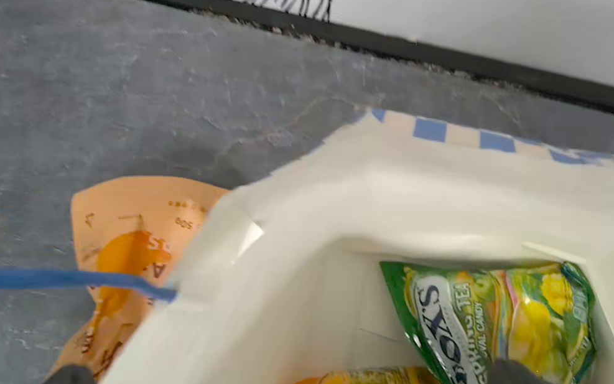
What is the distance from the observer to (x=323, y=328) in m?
0.37

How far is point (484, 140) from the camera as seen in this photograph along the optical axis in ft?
0.54

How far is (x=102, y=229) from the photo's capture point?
354mm

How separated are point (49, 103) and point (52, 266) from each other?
0.18 m

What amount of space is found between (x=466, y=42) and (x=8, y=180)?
20.40 inches

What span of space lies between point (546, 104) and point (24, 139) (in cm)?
55.7

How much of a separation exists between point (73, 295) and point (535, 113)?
1.576 ft

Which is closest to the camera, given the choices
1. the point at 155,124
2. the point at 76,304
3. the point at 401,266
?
the point at 401,266

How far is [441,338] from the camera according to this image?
1.070 feet

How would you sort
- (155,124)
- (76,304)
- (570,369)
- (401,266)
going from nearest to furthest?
(570,369), (401,266), (76,304), (155,124)

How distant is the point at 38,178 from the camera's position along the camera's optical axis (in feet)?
1.45

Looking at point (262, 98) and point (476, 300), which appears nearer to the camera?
point (476, 300)

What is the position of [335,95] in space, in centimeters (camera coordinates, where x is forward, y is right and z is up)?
(43.7, 2.9, 9.7)

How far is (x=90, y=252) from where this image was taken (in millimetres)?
362

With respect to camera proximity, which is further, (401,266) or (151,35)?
(151,35)

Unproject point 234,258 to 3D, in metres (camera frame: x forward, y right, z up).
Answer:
(0.182, -0.031, -0.026)

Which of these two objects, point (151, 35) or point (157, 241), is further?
point (151, 35)

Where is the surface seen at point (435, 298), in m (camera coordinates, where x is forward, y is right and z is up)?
(0.340, 0.099, -0.075)

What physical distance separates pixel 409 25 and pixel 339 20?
0.08 meters

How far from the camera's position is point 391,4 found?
1.424 ft

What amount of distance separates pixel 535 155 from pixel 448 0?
297 millimetres

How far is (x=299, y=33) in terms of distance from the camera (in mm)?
470

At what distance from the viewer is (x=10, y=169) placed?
44.7cm
